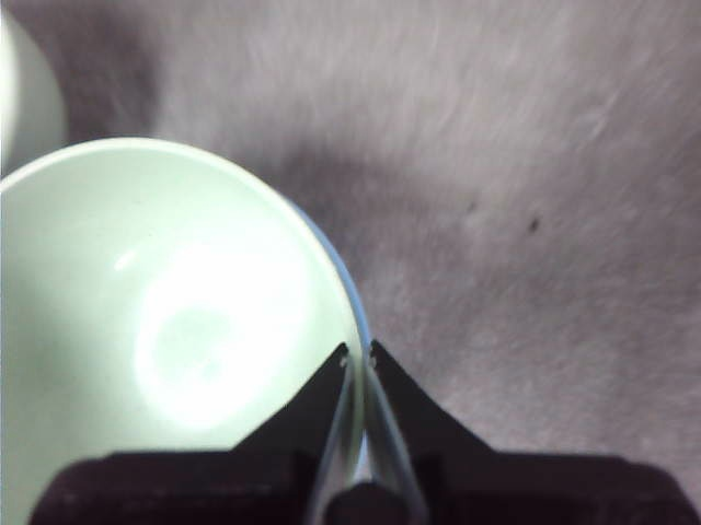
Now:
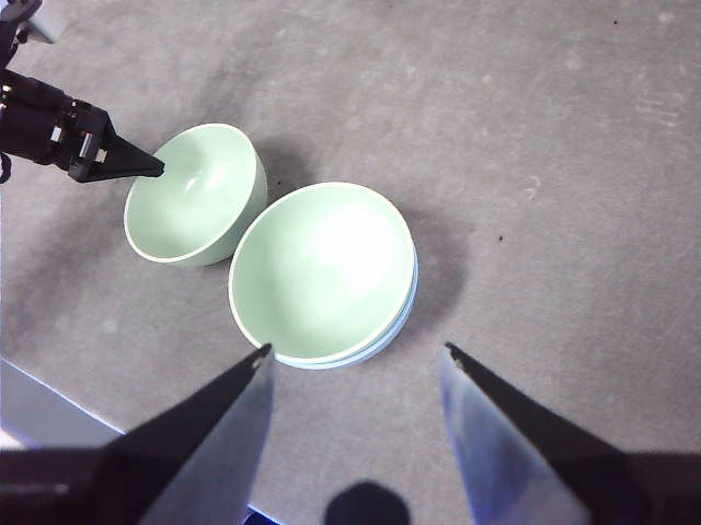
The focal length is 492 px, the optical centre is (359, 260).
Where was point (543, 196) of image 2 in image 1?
[622, 129]
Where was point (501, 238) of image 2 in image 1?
[534, 226]
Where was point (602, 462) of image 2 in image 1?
on the gripper
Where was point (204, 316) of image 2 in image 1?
out of view
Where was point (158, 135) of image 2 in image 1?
out of view
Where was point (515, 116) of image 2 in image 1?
out of view
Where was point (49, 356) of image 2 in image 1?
out of view
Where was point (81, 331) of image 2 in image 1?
out of view
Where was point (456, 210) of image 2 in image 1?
[439, 162]
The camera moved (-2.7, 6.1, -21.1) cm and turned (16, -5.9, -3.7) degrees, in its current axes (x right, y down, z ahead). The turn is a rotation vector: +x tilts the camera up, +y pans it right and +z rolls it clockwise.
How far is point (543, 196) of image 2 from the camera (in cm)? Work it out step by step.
In image 1: (622, 129)
Lens distortion: small
With the camera's turn undone = (622, 129) rotated by (-16, 5.9, 3.7) degrees = (686, 285)
Parallax in x = 686 − 543 = 143 px
Pixels from centre = 686 − 359 = 327 px
Depth = (focal length × move right − pixels from centre × move ahead) / parallax = (492 × (-2.7) − 327 × (-21.1)) / 143 = (-1328.4 − (-6899.7)) / 143 = 5571.3 / 143 = 39.0 cm
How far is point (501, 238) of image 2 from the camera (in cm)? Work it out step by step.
In image 1: (534, 226)
Lens distortion: small
With the camera's turn undone = (534, 226) rotated by (-16, 5.9, 3.7) degrees = (596, 381)
Parallax in y = 381 − 238 = 143 px
Pixels from centre = 381 − 260 = 121 px
Depth = (focal length × move down − pixels from centre × move ahead) / parallax = (492 × 6.1 − 121 × (-21.1)) / 143 = (3001.2 − (-2553.1)) / 143 = 5554.3 / 143 = 38.8 cm
